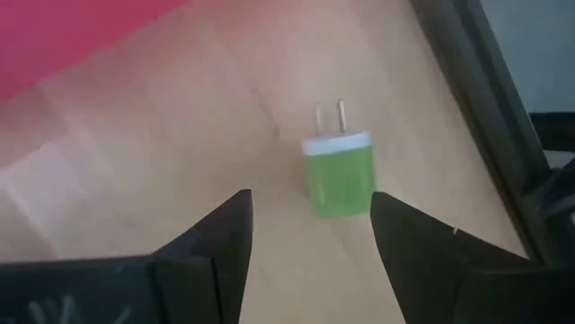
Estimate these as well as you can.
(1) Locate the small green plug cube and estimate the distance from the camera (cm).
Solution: column 340, row 175, 14 cm
